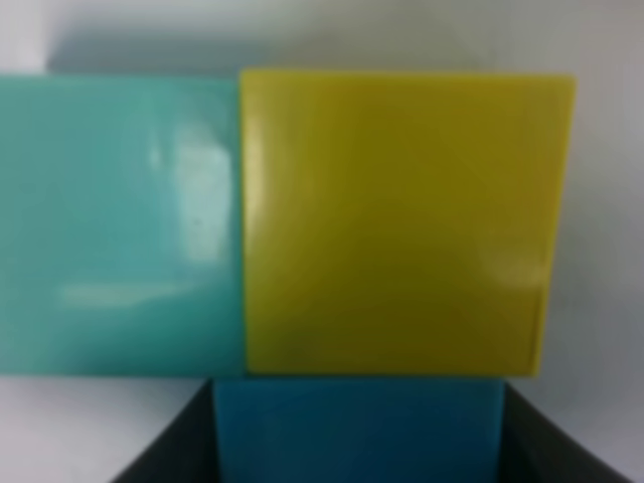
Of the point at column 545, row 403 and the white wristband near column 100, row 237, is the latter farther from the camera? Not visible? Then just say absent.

absent

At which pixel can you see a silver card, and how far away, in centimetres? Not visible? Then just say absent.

absent

